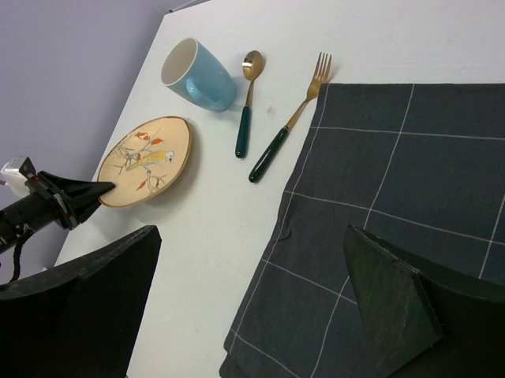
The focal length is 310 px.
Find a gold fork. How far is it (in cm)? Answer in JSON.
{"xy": [321, 72], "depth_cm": 40.8}
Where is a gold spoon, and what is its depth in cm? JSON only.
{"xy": [253, 64], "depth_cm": 48.2}
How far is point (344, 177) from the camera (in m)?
0.338
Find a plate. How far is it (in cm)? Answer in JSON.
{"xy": [146, 161], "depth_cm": 56.1}
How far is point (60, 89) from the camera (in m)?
0.697
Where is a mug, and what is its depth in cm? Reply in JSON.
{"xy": [193, 74], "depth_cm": 43.2}
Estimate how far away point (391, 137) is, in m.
0.321
